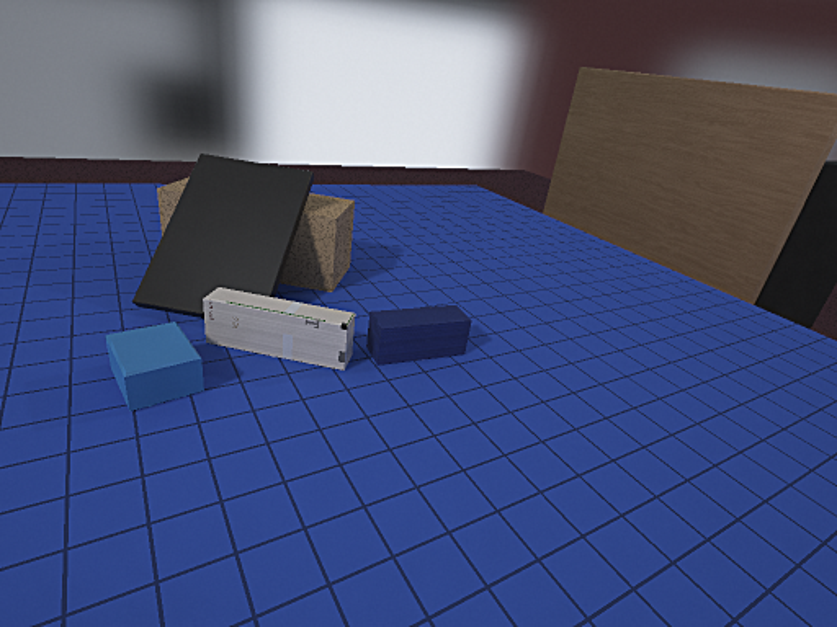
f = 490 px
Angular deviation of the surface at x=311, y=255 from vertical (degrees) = 0
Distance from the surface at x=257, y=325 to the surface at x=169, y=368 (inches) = 2.0
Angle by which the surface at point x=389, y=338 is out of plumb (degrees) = 0
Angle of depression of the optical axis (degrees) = 27
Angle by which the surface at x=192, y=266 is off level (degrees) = 40
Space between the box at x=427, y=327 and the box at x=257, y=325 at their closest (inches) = 0.4
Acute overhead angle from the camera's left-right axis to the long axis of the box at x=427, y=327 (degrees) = 24
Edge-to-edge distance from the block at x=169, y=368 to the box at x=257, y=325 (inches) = 0.6
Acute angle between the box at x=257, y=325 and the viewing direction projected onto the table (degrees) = 85
